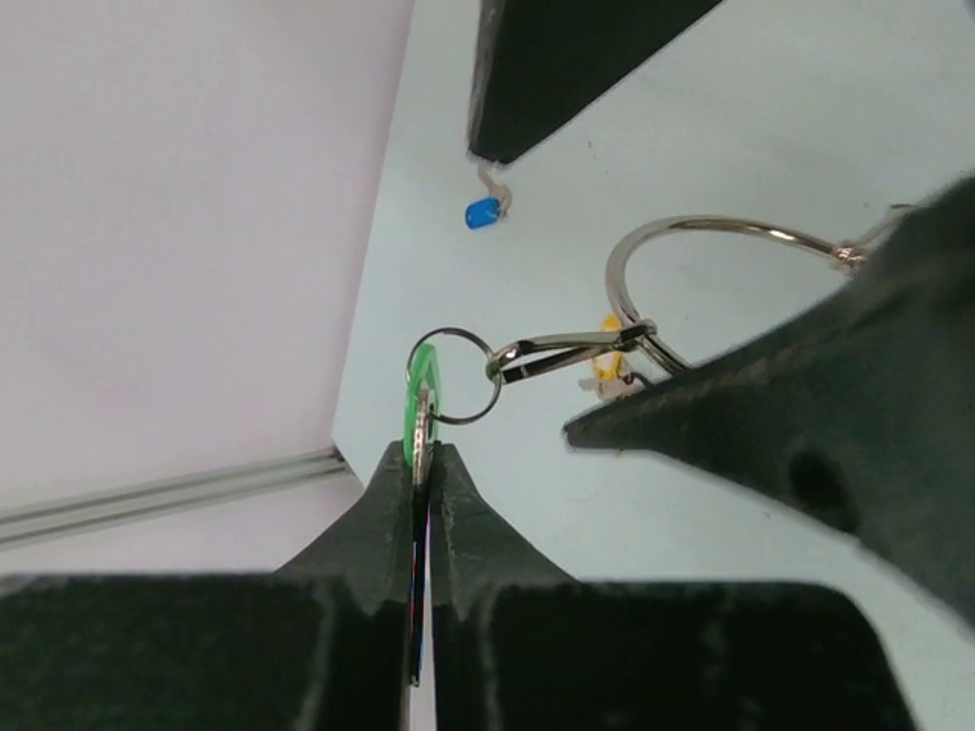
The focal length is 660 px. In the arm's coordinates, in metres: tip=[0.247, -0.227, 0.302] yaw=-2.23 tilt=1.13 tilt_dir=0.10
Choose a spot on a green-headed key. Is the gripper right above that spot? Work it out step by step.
Green-headed key: at (421, 399)
Going straight down, the gripper lands at: (933, 352)
Error right in the picture: about 0.020 m, ignoring height (the point only appears left of the landing spot because of the viewpoint)
Error up in the picture: about 0.017 m, ignoring height (the point only appears below the landing spot because of the viewpoint)
Picture right, in the arm's axes = (cos(yaw), sin(yaw)) = (cos(-2.23), sin(-2.23)) = (-0.612, -0.790)
Picture up, in the arm's axes = (-sin(yaw), cos(yaw)) = (0.790, -0.612)
Move = error right * picture right + error up * picture up = 0.020 * (-0.612, -0.790) + 0.017 * (0.790, -0.612) = (0.001, -0.026) m
Goal = tip + move = (0.247, -0.227) + (0.001, -0.026) = (0.248, -0.253) m
Length of the move = sqrt(0.001^2 + (-0.026)^2) = 0.026 m
Lined up (within 0.02 m)? 0.026 >= 0.02, so no
